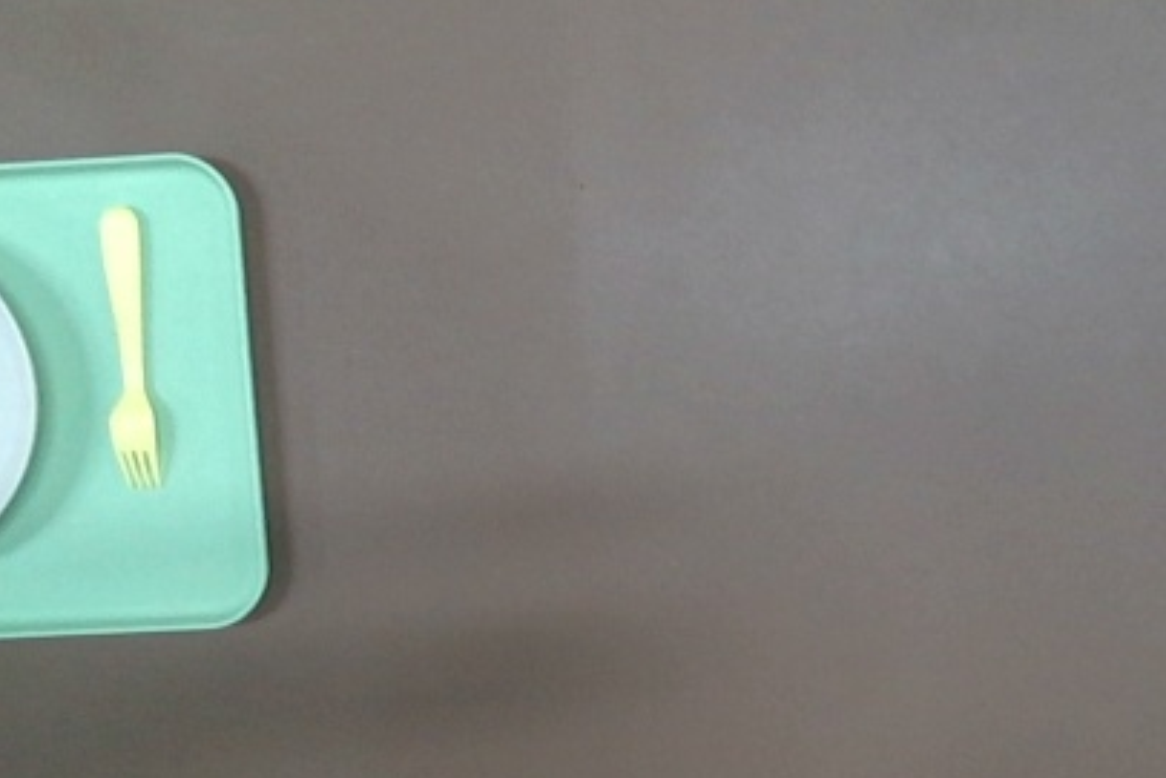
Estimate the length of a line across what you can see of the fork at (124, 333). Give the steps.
True size: about 15.8 cm
Opposite edges: (114, 208), (138, 488)
Size in the image = sqrt((138 - 114)^2 + (488 - 208)^2) = 281 px
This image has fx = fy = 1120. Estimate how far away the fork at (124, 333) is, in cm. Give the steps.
Depth = focal length * true size / size in the image = 1120 * 15.8 / 281 = 63.0 cm
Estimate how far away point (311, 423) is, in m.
0.629
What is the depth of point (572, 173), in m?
0.615
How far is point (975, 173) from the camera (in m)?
0.610
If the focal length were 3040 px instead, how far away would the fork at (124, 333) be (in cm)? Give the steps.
Depth = focal length * true size / size in the image = 3040 * 15.8 / 281 = 170.9 cm
